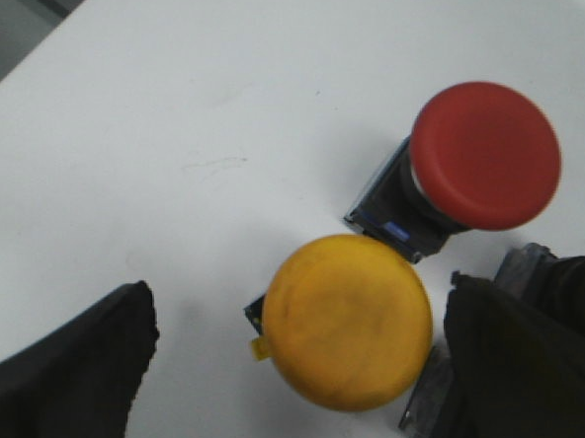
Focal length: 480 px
Relative to the camera, the yellow button at 347,322 sits at a depth of 10.6 cm.
The distance between the lens and the white table at 180,113 is 18.8 cm.
The scene depth at pixel 182,335 is 17.3 cm.
From pixel 98,80 to the white table at 180,113 it is 3.4 cm.
The red button at 485,153 has a depth from the camera of 11.8 cm.
